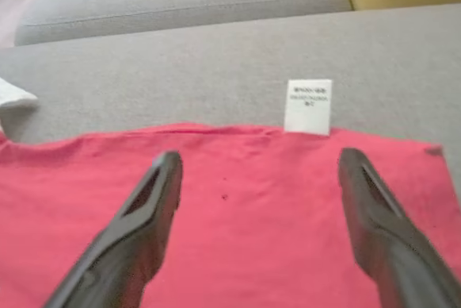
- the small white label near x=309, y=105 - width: 1 in
